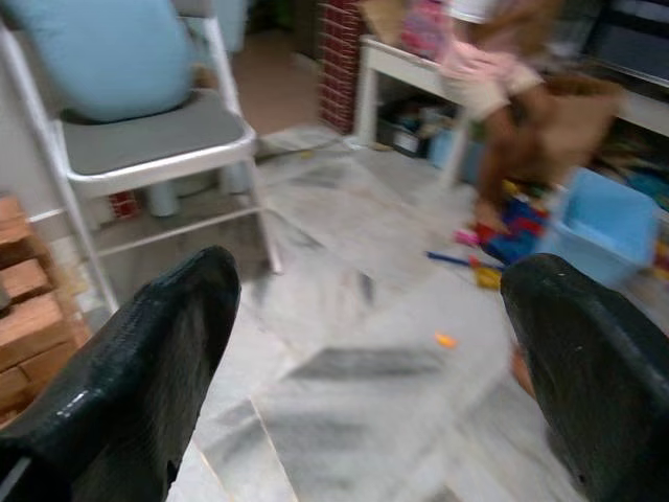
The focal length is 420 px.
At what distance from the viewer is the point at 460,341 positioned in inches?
41.23

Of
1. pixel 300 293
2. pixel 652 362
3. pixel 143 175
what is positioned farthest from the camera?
pixel 300 293

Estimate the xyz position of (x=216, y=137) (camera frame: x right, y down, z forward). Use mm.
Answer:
(-242, -225, 872)

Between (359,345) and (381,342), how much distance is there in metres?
0.055

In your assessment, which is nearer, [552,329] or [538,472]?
[552,329]

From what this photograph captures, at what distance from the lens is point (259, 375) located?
944mm

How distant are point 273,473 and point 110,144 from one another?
71.6cm

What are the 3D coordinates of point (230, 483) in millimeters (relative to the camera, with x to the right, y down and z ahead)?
(-195, 445, 792)

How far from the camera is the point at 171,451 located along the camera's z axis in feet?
0.237

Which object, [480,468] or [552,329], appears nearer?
[552,329]

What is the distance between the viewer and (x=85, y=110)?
0.878m

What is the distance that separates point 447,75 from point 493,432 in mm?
962

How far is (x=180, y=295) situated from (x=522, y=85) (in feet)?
4.325

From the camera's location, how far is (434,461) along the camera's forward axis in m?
0.844

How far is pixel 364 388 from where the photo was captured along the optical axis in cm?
94.0

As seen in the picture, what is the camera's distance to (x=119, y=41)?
2.785 feet

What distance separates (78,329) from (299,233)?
619mm

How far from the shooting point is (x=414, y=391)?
37.13 inches

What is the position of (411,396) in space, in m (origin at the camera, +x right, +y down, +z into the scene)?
(0.170, 0.332, 0.935)

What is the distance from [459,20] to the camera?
1.153 meters

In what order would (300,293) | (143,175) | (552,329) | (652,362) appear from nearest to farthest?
(652,362) → (552,329) → (143,175) → (300,293)

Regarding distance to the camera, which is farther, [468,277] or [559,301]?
[468,277]

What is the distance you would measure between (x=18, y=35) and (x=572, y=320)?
108.6 cm
